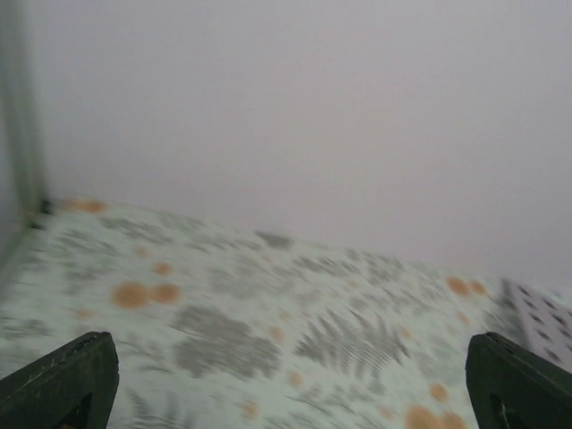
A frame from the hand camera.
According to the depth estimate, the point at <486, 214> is 569 millimeters from the camera.
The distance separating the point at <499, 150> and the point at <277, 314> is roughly 354 millimeters.
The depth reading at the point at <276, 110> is 461 millimeters.
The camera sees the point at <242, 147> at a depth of 496 millimeters.
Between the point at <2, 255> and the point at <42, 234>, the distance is 47 millimeters.
